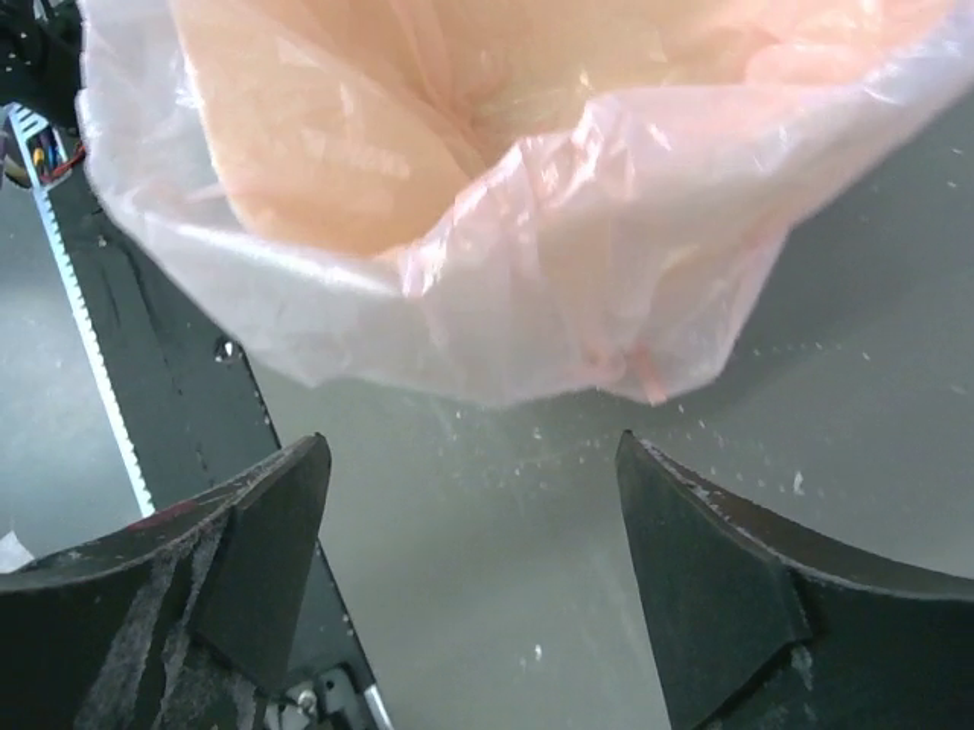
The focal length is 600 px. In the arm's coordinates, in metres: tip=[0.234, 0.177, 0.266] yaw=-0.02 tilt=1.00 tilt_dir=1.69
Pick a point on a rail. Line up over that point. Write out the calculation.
Rail: at (168, 380)
Spot straight below the gripper: (554, 444)
Offset right in the image: about -0.304 m
Offset up in the image: about 0.046 m
Image right, in the arm's axes = (cos(yaw), sin(yaw)) = (cos(-0.02), sin(-0.02)) = (1.000, -0.020)
Image up, in the arm's axes = (-sin(yaw), cos(yaw)) = (0.020, 1.000)
Move = offset right * image right + offset up * image up = -0.304 * (1.000, -0.020) + 0.046 * (0.020, 1.000) = (-0.303, 0.052) m
Target = tip + move = (0.234, 0.177) + (-0.303, 0.052) = (-0.069, 0.229) m
Distance to move = sqrt((-0.303)^2 + 0.052^2) = 0.307 m
Lined up before the move (within 0.02 m)? 0.307 >= 0.02, so no
